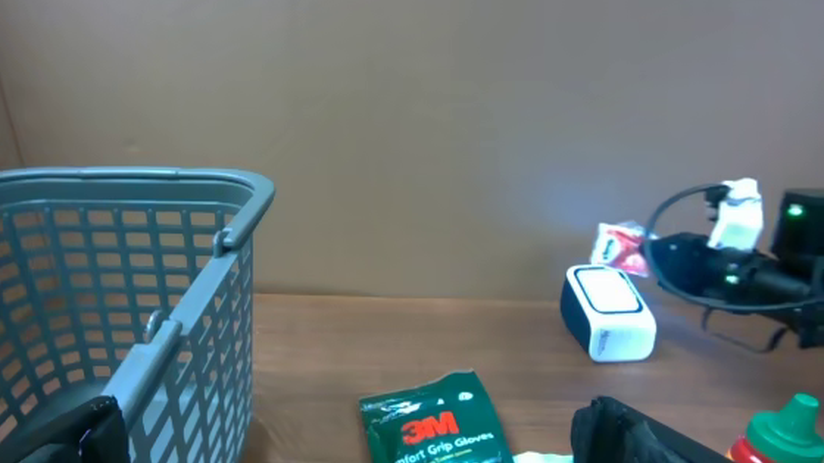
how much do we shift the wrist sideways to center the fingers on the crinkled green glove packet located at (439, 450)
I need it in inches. 3.1 right
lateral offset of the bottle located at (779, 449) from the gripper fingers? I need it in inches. 11.2 right
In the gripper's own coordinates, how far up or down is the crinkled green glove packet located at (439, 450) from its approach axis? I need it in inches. 11.9 down
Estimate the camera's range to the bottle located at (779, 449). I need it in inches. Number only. 12.5
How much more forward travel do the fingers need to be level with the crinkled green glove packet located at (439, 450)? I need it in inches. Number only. 10.1
